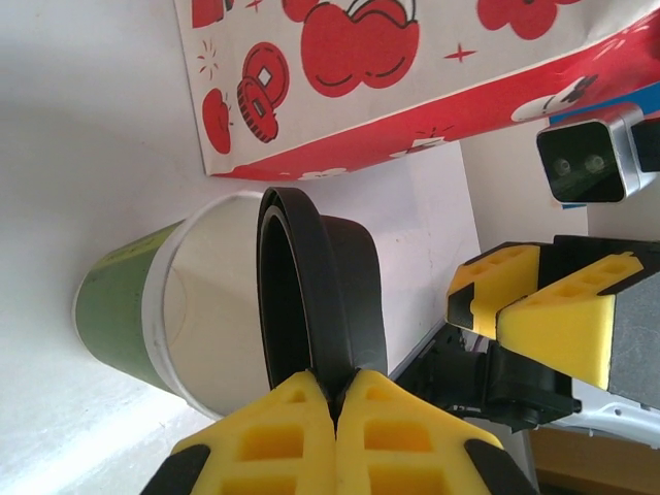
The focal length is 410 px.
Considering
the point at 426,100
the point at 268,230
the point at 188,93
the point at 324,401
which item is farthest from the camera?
the point at 188,93

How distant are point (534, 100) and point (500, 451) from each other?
0.560ft

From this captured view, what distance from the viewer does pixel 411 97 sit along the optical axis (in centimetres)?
17.9

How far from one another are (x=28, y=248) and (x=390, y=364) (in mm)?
338

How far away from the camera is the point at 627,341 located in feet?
0.47

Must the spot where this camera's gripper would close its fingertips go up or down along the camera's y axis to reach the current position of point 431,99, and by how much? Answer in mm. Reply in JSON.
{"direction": "up", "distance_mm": 99}

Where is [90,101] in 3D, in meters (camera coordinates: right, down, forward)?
(-0.129, -0.078, 0.215)

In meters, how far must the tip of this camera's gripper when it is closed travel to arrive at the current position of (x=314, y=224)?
0.04

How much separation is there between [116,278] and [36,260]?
0.06 metres

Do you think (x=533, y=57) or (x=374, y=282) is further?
(x=533, y=57)

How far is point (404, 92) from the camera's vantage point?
180 mm

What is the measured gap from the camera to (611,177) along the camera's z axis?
190 millimetres

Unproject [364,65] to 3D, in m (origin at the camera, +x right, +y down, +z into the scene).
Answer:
(0.016, -0.084, 0.186)

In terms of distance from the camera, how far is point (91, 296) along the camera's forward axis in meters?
0.18

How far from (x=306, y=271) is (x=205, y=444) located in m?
0.04

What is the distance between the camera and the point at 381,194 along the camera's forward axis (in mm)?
445

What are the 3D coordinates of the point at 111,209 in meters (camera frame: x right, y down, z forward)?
(-0.119, -0.020, 0.219)

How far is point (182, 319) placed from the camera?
24.2cm

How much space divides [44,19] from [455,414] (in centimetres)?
49.1

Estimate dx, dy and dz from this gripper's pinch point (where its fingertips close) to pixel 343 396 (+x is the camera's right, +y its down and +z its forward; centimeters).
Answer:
(0.1, -0.5, -1.4)

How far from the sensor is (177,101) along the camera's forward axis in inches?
10.13

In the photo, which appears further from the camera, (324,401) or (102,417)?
(102,417)

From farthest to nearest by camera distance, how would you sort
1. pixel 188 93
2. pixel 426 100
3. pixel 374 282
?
pixel 188 93
pixel 426 100
pixel 374 282

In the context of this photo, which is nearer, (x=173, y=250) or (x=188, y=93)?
(x=173, y=250)

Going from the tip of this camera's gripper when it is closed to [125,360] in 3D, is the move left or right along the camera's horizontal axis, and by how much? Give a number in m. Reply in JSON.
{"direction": "left", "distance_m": 0.079}

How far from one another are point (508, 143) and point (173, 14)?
56.1cm

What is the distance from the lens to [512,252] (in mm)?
214
